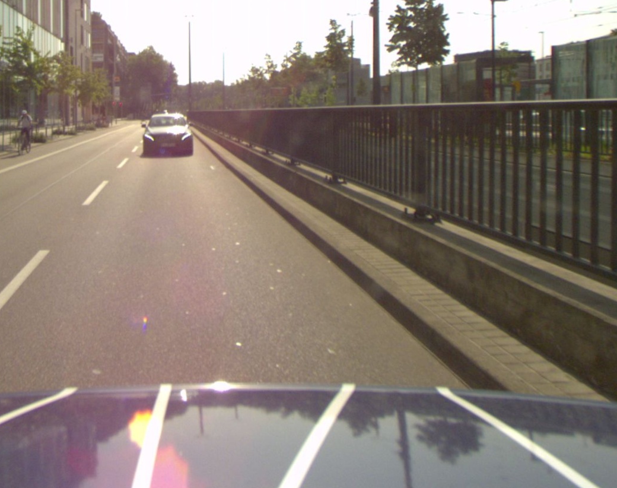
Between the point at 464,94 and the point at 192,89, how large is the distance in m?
56.8

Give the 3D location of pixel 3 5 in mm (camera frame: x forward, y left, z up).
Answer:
(29809, 19723, 15121)

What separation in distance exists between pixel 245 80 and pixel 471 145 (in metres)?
65.7

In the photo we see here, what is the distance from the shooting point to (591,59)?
14771mm

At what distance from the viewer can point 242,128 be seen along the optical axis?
15.9 m

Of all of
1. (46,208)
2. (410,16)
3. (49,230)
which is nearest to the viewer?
(49,230)

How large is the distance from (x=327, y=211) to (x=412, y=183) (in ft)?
6.80

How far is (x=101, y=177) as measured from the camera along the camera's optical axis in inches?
507

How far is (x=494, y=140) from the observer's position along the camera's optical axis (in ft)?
13.0

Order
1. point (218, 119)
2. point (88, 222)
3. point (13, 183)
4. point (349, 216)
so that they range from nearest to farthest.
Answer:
point (349, 216)
point (88, 222)
point (13, 183)
point (218, 119)

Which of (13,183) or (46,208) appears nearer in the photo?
(46,208)

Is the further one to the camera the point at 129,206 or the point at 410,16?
the point at 410,16

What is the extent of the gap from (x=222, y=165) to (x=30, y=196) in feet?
21.0

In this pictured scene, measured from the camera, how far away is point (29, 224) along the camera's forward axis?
7.63 metres

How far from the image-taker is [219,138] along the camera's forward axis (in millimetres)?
21345

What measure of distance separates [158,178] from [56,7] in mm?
43338

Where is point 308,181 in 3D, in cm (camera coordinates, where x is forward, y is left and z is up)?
(869, 4, 96)

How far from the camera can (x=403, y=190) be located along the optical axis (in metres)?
5.39

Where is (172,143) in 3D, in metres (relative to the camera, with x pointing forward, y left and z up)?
(18.91, 4.89, 3.45)

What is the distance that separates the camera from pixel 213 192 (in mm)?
10900

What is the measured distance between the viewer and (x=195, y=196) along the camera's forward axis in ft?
33.9

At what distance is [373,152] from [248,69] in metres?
54.6

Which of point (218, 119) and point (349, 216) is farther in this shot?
point (218, 119)
